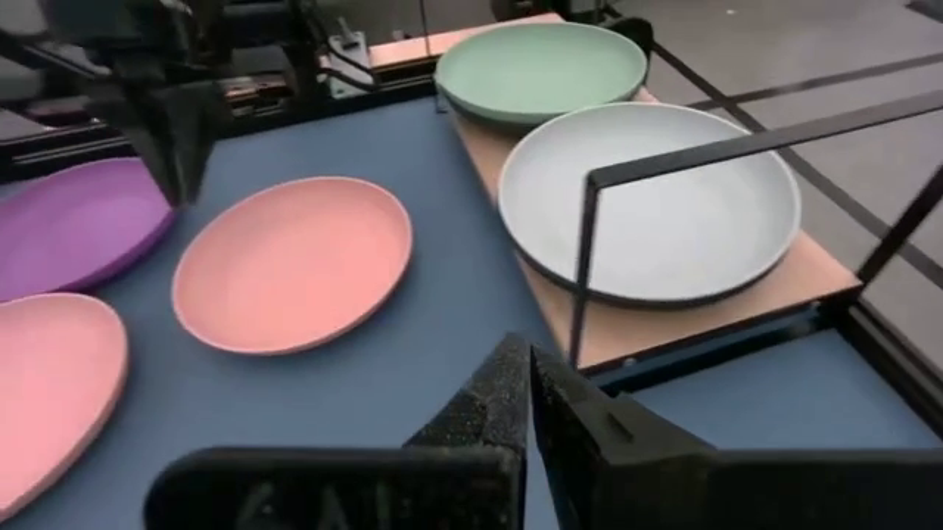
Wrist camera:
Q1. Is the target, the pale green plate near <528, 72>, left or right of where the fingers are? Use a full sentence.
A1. To grasp the pale green plate near <528, 72>, the jaws have to slide right.

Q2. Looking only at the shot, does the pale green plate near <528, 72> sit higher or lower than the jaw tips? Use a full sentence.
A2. The pale green plate near <528, 72> is higher in the shot.

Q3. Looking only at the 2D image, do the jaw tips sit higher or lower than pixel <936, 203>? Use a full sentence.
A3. In the 2D image, the jaw tips appear lower than pixel <936, 203>.

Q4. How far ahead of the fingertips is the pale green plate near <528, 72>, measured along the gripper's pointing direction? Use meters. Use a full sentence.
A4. In the gripper's forward direction, the gap from the tips to the pale green plate near <528, 72> measures 0.425 m.

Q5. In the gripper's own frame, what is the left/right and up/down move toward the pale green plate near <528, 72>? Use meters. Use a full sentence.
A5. The alignment correction needed for the pale green plate near <528, 72> in the end effector's frame is 0.043 m to the right and 0.073 m up.

